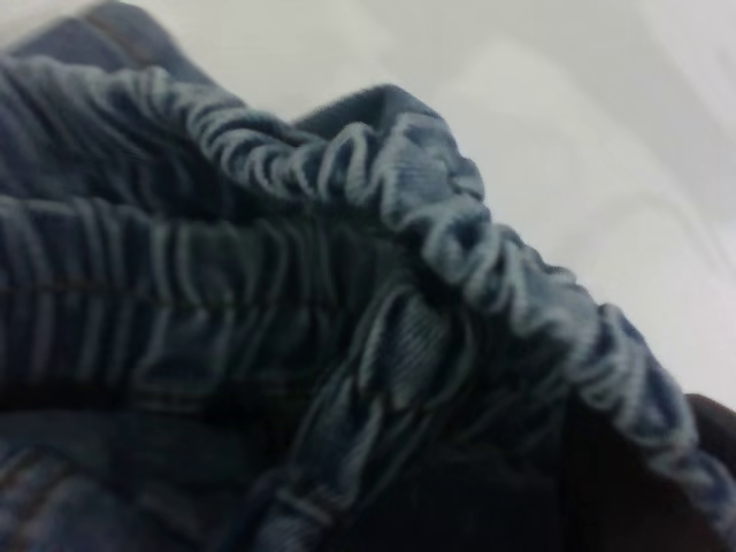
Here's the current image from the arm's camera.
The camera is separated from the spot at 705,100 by 18in.
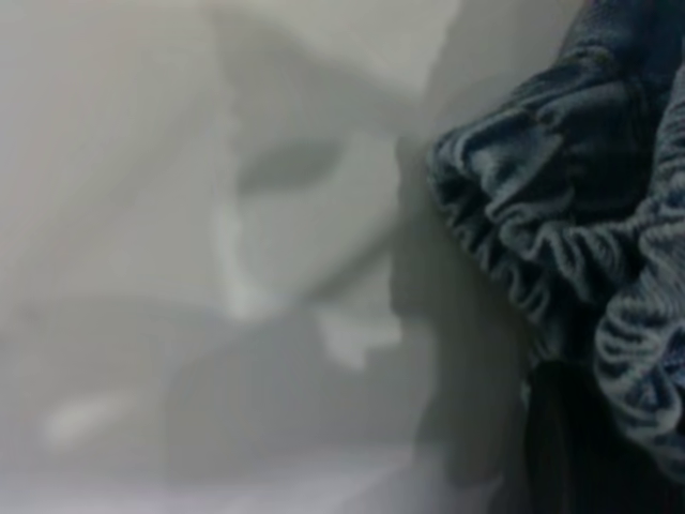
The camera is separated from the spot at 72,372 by 4in.
